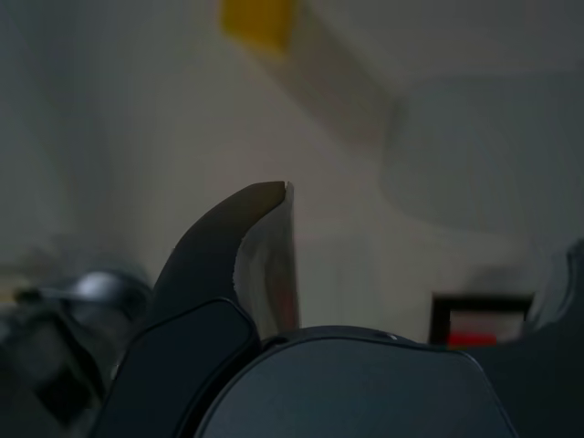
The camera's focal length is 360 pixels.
Is point (361,270) further back in the scene than point (366,62)? Answer yes or no.
yes
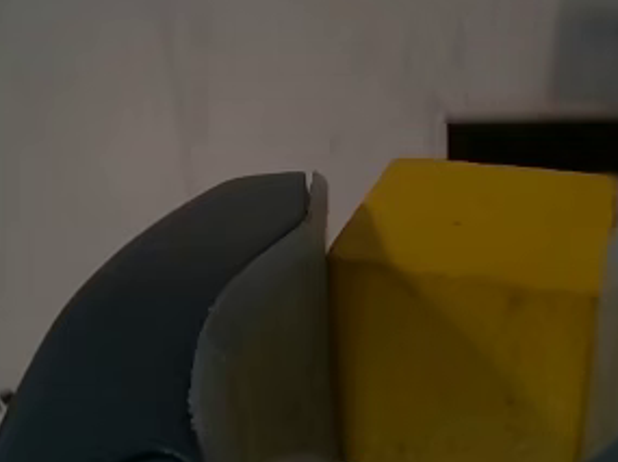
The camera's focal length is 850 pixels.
Is point (9,296) further back in the scene than point (384,343)? Answer yes or no.
yes
